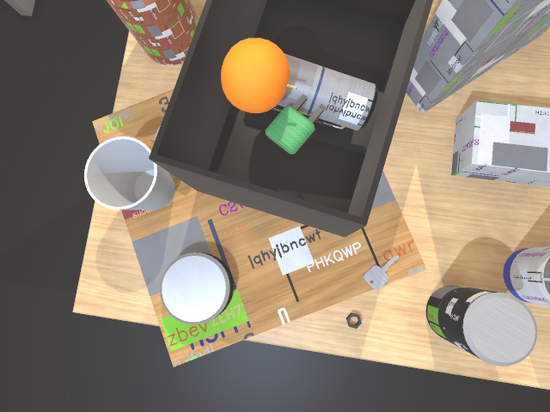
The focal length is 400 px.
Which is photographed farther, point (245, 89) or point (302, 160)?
point (302, 160)

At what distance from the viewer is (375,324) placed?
0.49 meters

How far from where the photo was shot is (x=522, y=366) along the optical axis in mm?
475

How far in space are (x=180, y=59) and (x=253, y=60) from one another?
0.23 metres

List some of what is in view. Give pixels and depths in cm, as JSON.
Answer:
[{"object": "can", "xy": [196, 287], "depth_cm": 47.6}, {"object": "cup", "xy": [127, 177], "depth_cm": 51.0}, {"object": "plug", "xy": [292, 126], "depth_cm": 40.6}]

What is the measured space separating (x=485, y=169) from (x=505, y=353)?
20.4 cm

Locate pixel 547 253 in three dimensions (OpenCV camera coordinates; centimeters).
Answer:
(28.4, 5.0, 41.9)

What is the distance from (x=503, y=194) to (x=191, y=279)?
39.9 cm

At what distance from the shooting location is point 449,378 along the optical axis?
1.33m

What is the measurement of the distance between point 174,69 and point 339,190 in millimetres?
281

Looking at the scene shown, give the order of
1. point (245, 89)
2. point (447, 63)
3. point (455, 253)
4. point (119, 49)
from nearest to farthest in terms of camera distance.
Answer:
point (245, 89) → point (447, 63) → point (455, 253) → point (119, 49)

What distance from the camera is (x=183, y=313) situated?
1.551ft

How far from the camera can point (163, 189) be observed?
47.1 centimetres

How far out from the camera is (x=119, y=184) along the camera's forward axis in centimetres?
49.7

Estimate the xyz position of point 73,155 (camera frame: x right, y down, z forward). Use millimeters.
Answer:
(-765, -191, 1528)

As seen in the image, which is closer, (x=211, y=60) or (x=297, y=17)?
(x=211, y=60)

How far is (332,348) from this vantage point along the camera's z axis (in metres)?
0.49

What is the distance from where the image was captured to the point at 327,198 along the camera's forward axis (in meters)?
0.51
